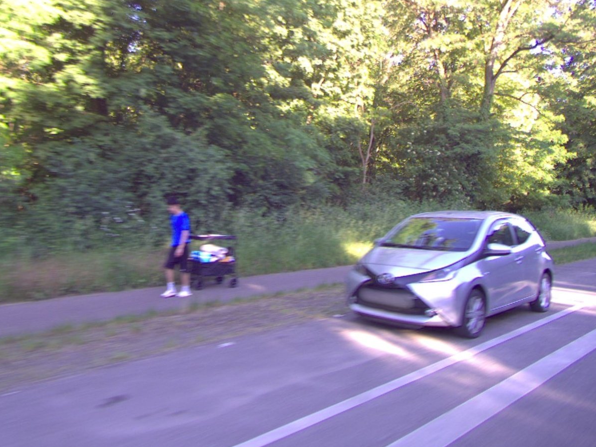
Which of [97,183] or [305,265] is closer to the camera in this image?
[97,183]

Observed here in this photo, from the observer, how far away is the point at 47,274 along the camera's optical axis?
790cm

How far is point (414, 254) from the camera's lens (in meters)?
6.42

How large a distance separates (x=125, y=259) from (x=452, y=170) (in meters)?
19.2

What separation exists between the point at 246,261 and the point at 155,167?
3.00 m

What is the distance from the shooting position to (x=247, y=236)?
1160 centimetres

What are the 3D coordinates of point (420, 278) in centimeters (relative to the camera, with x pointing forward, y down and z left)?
(612, 61, -140)

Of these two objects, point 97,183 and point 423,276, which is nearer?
point 423,276

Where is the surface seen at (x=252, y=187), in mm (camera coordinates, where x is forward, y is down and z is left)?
(14237, -985, 1320)

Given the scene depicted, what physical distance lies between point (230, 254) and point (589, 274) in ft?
26.8

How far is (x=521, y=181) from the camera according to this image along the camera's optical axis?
1258 inches

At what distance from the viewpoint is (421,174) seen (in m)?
25.2

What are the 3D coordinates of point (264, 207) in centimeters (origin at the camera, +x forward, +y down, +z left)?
(1383, -43, 93)

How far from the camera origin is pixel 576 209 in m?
34.6

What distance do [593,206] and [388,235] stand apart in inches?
1355

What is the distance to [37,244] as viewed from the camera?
8959mm

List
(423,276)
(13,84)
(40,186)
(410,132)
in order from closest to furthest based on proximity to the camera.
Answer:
(423,276)
(13,84)
(40,186)
(410,132)

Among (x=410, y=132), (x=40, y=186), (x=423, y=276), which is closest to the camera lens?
(x=423, y=276)

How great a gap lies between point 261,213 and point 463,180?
14907 mm

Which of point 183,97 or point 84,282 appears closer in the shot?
point 84,282

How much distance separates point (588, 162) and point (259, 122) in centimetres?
3086

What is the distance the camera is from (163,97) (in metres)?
13.3

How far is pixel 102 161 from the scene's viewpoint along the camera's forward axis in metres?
12.2
